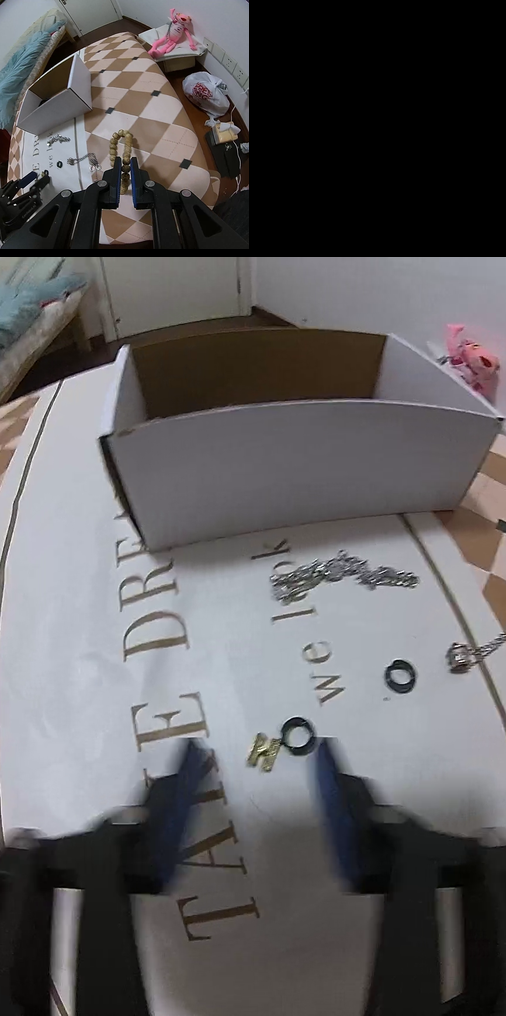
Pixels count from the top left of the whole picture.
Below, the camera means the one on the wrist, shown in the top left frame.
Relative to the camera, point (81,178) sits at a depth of 6.6 in.
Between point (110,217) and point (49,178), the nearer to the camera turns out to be point (110,217).
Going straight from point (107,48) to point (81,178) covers 13.7 in.
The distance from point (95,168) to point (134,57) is 9.9 in.
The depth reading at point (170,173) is 5.4 in.
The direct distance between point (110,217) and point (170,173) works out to 4.2 in.
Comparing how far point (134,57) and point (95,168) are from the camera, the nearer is point (95,168).
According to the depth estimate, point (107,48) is 12.1 in from the camera.
